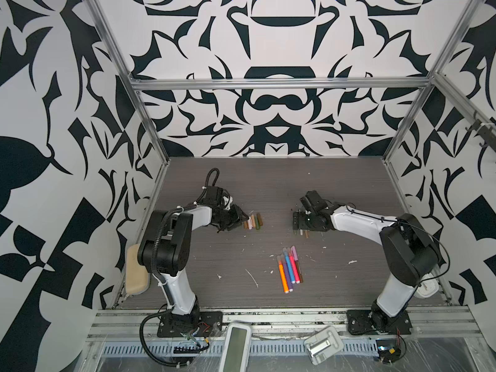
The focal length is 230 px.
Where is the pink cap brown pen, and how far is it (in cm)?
(295, 254), 89.3 cm
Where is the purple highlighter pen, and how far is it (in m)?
(285, 271), 0.851 m
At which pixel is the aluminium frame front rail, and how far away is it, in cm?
(264, 324), 76.3 cm
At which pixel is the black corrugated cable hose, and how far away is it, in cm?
(168, 307), 61.9 cm
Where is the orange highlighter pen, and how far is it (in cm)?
(283, 279), 83.6 cm
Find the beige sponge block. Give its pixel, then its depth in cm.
(135, 285), 80.1 cm
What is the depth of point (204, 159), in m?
1.254
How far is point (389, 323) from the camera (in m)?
0.649
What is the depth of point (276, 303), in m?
0.797
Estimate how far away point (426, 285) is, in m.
0.802
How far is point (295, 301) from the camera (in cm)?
79.9
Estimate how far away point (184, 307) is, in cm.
62.2
